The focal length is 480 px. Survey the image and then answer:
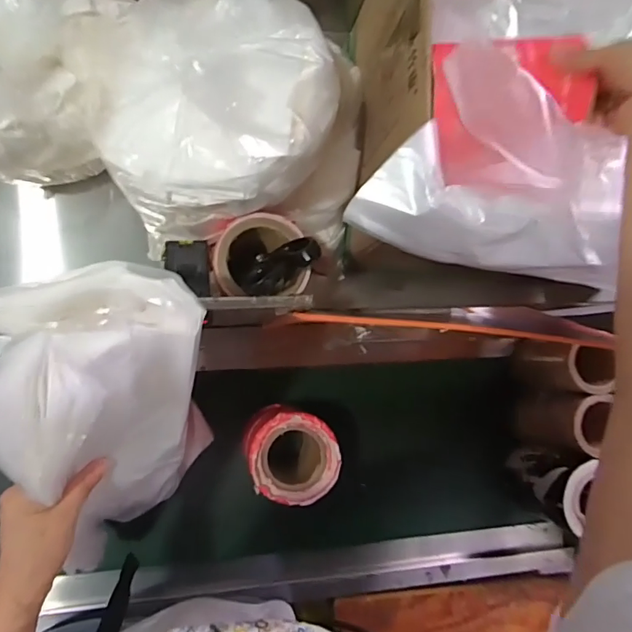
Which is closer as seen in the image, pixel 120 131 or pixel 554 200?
pixel 554 200

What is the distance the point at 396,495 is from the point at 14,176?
904 mm

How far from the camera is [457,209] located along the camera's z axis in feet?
1.327

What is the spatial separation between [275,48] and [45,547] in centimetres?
44.1

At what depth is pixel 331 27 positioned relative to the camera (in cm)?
73.1

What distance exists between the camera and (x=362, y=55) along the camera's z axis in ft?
2.048

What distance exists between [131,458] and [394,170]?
0.344m

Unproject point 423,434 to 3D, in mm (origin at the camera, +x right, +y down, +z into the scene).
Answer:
(215, 243, 988)

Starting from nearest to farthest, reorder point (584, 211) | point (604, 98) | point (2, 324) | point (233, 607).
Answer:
point (2, 324), point (584, 211), point (604, 98), point (233, 607)

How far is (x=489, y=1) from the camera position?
0.565 metres

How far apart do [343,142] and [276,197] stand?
0.160m

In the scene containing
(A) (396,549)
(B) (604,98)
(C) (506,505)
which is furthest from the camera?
(A) (396,549)

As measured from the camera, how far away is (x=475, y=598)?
2.725 ft

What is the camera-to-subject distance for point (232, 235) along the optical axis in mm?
504

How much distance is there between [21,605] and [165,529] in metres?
0.380

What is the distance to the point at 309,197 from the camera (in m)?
0.611

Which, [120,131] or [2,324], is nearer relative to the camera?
[2,324]

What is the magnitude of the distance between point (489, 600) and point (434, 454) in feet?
0.868

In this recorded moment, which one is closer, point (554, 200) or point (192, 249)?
point (554, 200)

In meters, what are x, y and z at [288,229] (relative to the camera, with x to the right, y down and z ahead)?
(-0.032, -0.094, 0.528)

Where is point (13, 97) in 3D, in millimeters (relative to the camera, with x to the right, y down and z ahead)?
(-315, -226, 482)

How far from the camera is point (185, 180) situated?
464mm

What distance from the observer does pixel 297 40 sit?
404mm
